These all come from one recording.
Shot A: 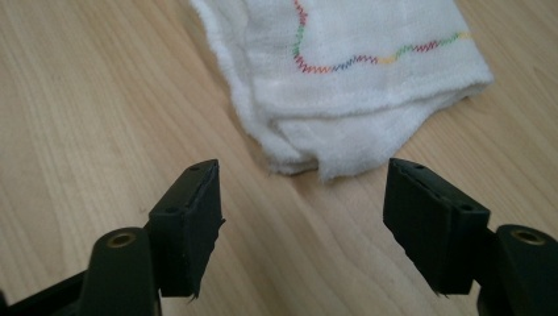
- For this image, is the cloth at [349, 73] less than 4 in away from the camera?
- nope
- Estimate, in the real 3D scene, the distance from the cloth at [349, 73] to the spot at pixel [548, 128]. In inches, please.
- ~5 in
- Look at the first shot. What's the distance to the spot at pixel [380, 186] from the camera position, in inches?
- ~6 in
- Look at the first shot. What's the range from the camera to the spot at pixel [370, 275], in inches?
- ~5 in
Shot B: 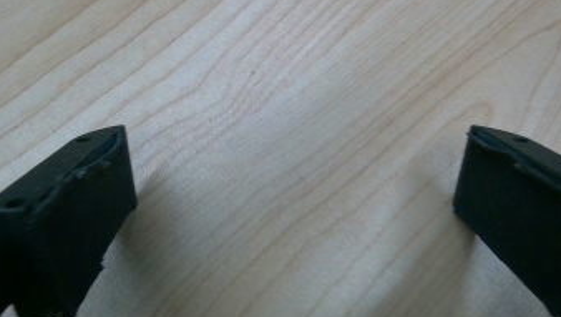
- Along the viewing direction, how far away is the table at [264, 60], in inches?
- ~5 in
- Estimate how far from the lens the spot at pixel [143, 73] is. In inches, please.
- ~4 in
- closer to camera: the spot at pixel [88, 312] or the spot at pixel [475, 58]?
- the spot at pixel [88, 312]
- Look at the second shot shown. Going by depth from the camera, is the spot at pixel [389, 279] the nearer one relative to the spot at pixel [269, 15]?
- yep
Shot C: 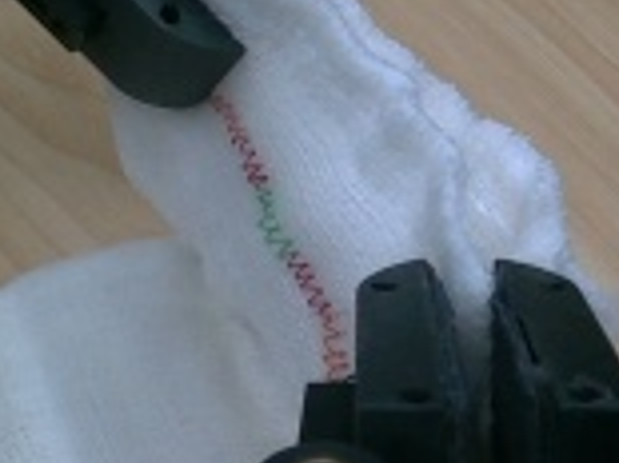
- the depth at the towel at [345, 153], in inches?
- ~4 in
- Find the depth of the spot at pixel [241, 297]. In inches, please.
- ~5 in
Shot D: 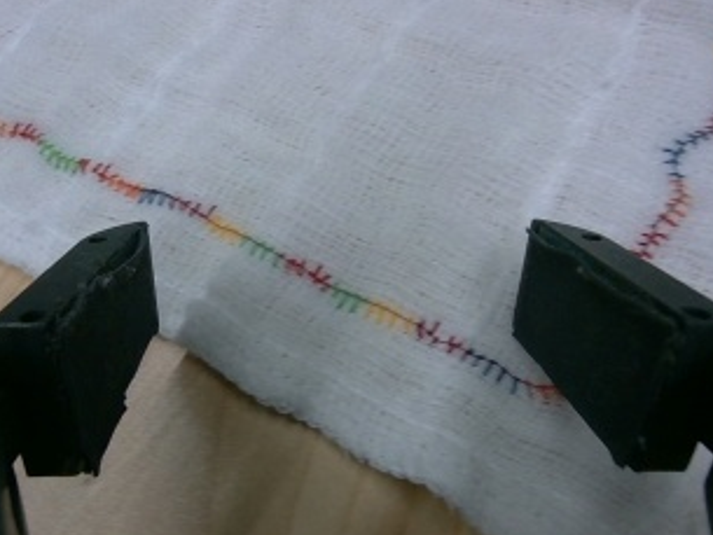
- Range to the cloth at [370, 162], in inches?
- ~5 in
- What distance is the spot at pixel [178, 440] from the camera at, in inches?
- ~4 in
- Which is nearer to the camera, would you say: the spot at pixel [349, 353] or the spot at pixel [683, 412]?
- the spot at pixel [683, 412]
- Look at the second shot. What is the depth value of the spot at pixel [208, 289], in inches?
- ~3 in
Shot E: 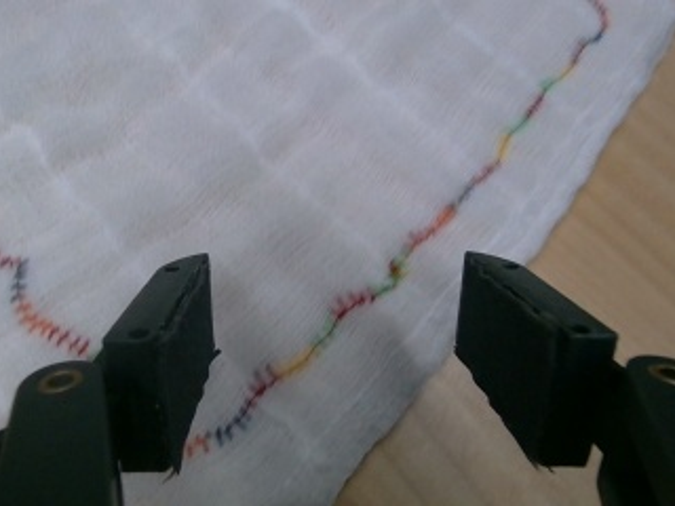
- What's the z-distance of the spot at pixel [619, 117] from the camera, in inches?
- ~7 in
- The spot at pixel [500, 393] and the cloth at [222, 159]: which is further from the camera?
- the cloth at [222, 159]
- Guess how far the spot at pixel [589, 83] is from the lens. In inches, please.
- ~7 in
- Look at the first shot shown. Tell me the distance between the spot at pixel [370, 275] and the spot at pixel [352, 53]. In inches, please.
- ~4 in
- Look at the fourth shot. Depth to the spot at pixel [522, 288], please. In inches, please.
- ~4 in
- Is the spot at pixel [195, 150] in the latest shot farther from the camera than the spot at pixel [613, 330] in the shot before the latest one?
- yep
